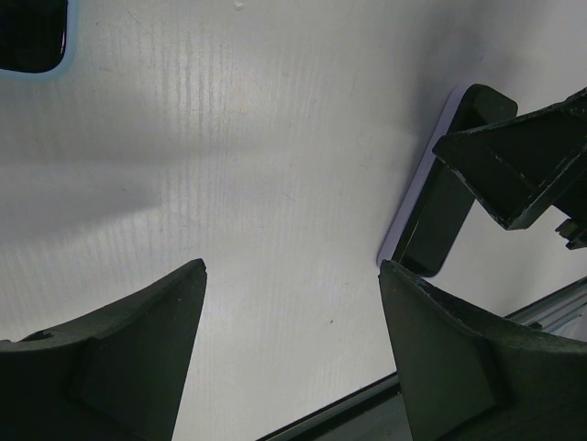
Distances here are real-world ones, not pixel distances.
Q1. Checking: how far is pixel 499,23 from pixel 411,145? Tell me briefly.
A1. The distance from pixel 499,23 to pixel 411,145 is 10.2 centimeters.

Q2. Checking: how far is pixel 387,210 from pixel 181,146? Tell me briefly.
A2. The distance from pixel 387,210 to pixel 181,146 is 15.5 centimeters.

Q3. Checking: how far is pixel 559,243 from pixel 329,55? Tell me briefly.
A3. The distance from pixel 559,243 to pixel 329,55 is 45.4 centimeters.

